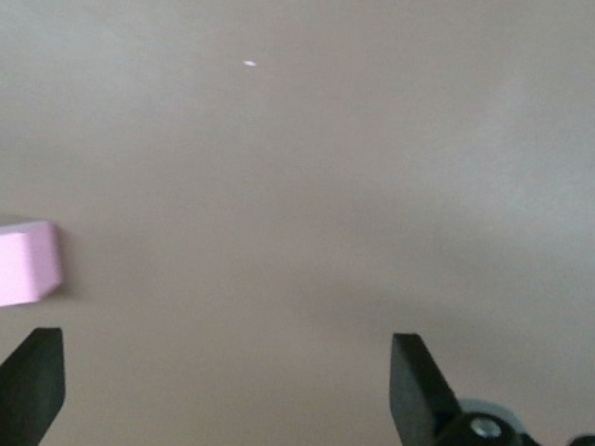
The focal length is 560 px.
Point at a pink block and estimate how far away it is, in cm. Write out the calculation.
Pixel: (5, 266)
Endpoints: (0, 228), (10, 303)
Apparent span = √((10 - 0)² + (303 - 228)²) = 76 px
Physical span ≈ 6.4 cm
Distance = focal length · physical span / apparent span = 560 · 6.4 / 76 = 47.2 cm
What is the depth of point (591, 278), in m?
0.519
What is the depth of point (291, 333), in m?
0.521
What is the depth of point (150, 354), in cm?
52.2
